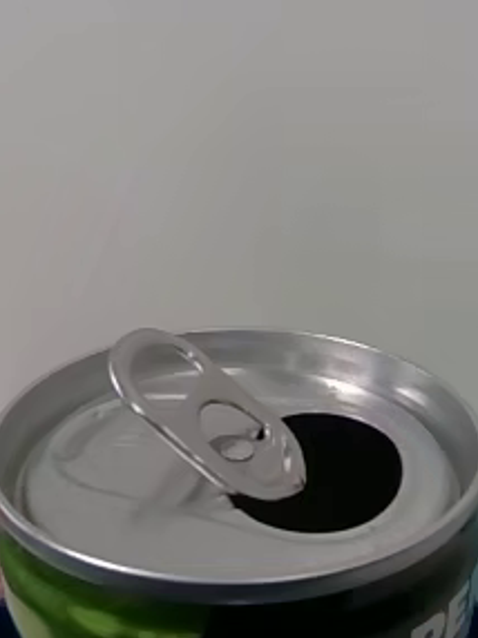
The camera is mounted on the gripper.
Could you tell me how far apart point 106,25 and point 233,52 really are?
7.5 centimetres.
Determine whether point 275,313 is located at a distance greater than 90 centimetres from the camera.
No.
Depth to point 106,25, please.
44.7 centimetres.
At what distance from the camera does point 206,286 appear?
47.0 centimetres.
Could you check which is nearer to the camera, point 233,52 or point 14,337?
Point 233,52.
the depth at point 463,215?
38.8 centimetres.
